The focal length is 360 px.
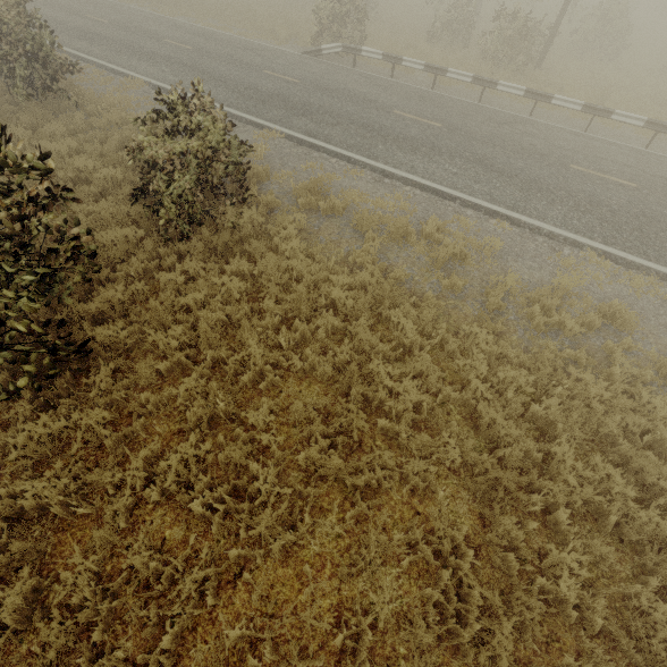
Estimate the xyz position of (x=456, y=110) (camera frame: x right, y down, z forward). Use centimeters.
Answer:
(443, -807, 1298)

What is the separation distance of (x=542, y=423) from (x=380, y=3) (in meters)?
34.4

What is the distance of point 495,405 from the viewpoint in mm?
5501

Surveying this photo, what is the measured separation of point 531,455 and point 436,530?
5.79 ft

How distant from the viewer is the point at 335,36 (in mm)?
16702

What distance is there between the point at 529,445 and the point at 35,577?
19.2 feet

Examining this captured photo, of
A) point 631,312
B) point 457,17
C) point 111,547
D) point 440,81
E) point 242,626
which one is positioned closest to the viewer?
point 242,626

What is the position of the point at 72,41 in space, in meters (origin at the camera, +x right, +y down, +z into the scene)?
(-11.12, -12.42, 15.02)

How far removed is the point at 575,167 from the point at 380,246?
7.23 m

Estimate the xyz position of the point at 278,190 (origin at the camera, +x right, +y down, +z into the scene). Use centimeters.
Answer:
(-139, -362, 903)

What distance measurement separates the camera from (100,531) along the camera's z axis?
3.92m

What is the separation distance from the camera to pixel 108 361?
5.42m

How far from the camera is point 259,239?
7.97 meters

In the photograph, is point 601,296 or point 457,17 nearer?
point 601,296

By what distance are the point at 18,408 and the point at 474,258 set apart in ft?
26.9

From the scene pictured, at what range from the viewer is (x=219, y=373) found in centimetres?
570

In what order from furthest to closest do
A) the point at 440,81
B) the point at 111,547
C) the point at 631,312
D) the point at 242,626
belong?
1. the point at 440,81
2. the point at 631,312
3. the point at 111,547
4. the point at 242,626

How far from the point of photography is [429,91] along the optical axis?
47.3 feet

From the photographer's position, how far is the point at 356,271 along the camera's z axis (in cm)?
707

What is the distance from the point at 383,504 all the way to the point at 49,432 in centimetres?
428

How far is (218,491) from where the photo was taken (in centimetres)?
434

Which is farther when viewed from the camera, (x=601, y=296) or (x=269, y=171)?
(x=269, y=171)

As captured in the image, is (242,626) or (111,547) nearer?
(242,626)
